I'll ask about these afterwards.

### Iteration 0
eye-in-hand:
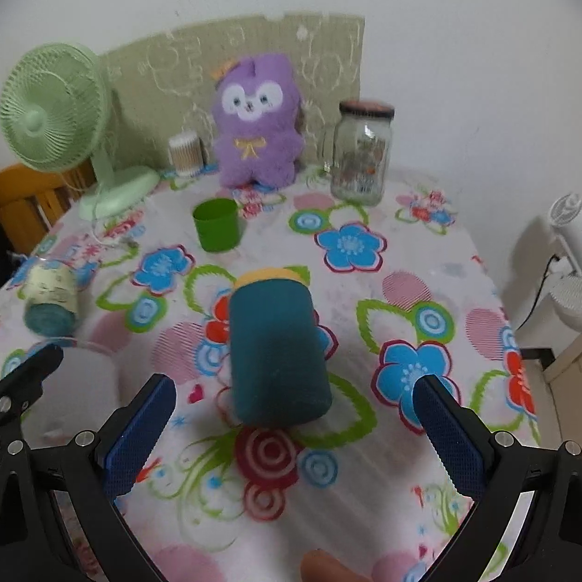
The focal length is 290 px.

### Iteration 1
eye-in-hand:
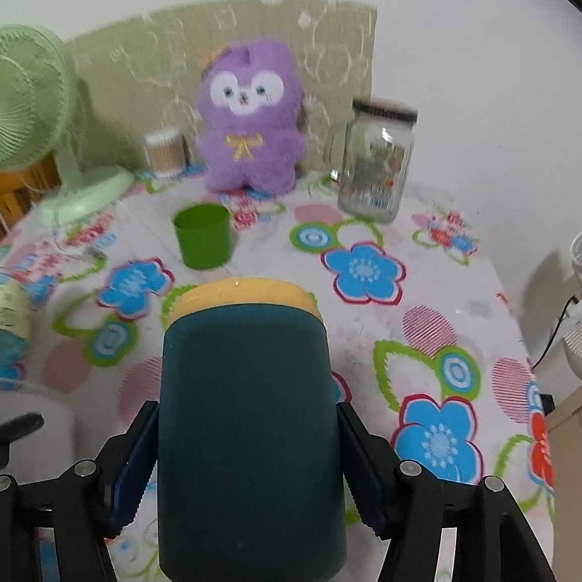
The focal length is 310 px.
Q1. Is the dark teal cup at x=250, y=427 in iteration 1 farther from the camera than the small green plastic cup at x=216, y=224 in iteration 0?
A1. No.

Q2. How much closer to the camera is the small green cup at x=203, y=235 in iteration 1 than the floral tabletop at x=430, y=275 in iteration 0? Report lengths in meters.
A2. 0.040 m.

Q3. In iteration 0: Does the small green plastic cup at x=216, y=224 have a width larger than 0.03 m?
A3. Yes.

